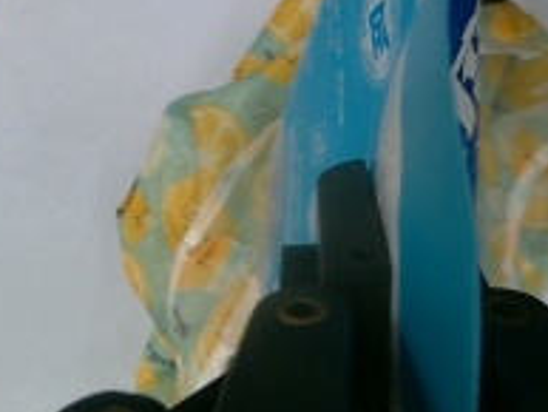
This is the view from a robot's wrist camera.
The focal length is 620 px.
camera to the spot at pixel (205,35) distance pls
Answer in millimetres. 425 mm.
I want to know how far the spot at pixel (353,251) is from the camera. Answer in millimetres. 85 mm.
Estimate the camera's range to the spot at pixel (61,169). Answer in millimetres. 423 mm.
farther from camera: the spot at pixel (163,277) or the spot at pixel (188,265)? The spot at pixel (163,277).
Report the depth value at the spot at pixel (254,149). Answer in millimetres. 286 mm.
Estimate depth: the spot at pixel (15,328). Answer in millimetres. 413 mm.
How far do you reckon the spot at pixel (61,169) is from the spot at pixel (163,277)? Answer in millimetres. 136 mm.
